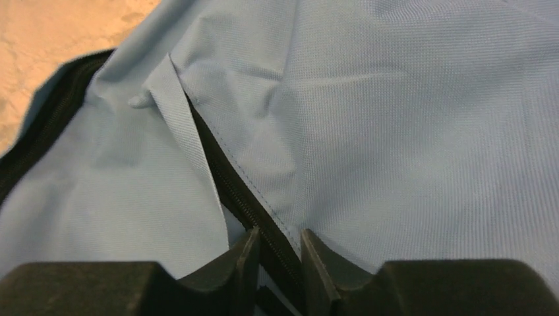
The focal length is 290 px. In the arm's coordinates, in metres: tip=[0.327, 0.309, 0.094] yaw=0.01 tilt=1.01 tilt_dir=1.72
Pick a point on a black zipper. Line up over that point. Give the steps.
Black zipper: at (280, 263)
Where the gripper would land: (280, 232)
Gap right in the picture ≈ 0.000 m
Gap up in the picture ≈ -0.015 m
Picture right, in the arm's axes = (cos(yaw), sin(yaw)) = (cos(0.01), sin(0.01)) = (1.000, 0.010)
Picture up, in the arm's axes = (-sin(yaw), cos(yaw)) = (-0.010, 1.000)
Move = gap right × picture right + gap up × picture up = 0.000 × (1.000, 0.010) + (-0.015) × (-0.010, 1.000) = (0.000, -0.015) m
Goal = tip + move = (0.327, 0.309) + (0.000, -0.015) = (0.327, 0.294) m
Distance to move = √(0.000² + (-0.015)²) = 0.015 m
Lined up before moving (within 0.02 m)? 0.015 < 0.02, so yes
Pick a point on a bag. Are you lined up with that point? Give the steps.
Bag: at (346, 118)
Where the gripper would land: (280, 232)
Gap right in the picture ≈ 0.037 m
Gap up in the picture ≈ 0.054 m
Picture right, in the arm's axes = (cos(yaw), sin(yaw)) = (cos(0.01), sin(0.01)) = (1.000, 0.010)
Picture up, in the arm's axes = (-sin(yaw), cos(yaw)) = (-0.010, 1.000)
Move = gap right × picture right + gap up × picture up = 0.037 × (1.000, 0.010) + 0.054 × (-0.010, 1.000) = (0.036, 0.054) m
Goal = tip + move = (0.327, 0.309) + (0.036, 0.054) = (0.363, 0.363) m
Distance to move = √(0.036² + 0.054²) = 0.065 m
Lined up (within 0.02 m)? 0.065 ≥ 0.02, so no
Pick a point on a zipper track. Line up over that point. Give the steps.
Zipper track: at (60, 106)
Where the gripper would land: (280, 232)
Gap right in the picture ≈ -0.187 m
Gap up in the picture ≈ 0.101 m
Picture right, in the arm's axes = (cos(yaw), sin(yaw)) = (cos(0.01), sin(0.01)) = (1.000, 0.010)
Picture up, in the arm's axes = (-sin(yaw), cos(yaw)) = (-0.010, 1.000)
Move = gap right × picture right + gap up × picture up = -0.187 × (1.000, 0.010) + 0.101 × (-0.010, 1.000) = (-0.188, 0.099) m
Goal = tip + move = (0.327, 0.309) + (-0.188, 0.099) = (0.139, 0.408) m
Distance to move = √((-0.188)² + 0.099²) = 0.212 m
Lined up before moving (within 0.02 m)? 0.212 ≥ 0.02, so no
